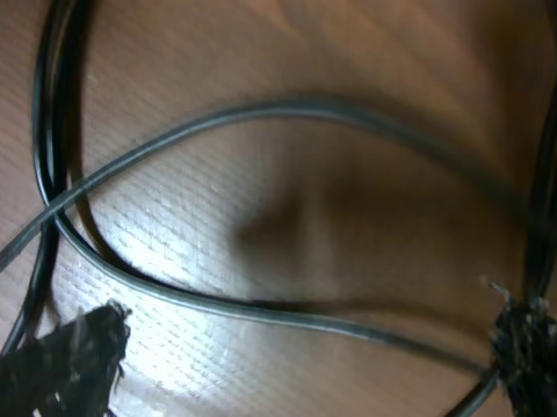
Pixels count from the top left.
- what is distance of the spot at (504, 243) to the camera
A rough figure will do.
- Estimated at 13 cm.
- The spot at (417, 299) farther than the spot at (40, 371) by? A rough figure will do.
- Depth difference is 6 cm.
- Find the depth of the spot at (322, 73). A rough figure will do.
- Estimated at 13 cm.
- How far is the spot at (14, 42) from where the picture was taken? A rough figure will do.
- Roughly 14 cm from the viewpoint.
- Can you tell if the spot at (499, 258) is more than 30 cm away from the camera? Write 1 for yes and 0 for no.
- 0
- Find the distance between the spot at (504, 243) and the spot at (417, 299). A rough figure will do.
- It's about 4 cm.
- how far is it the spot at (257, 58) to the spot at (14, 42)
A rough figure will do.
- roughly 9 cm
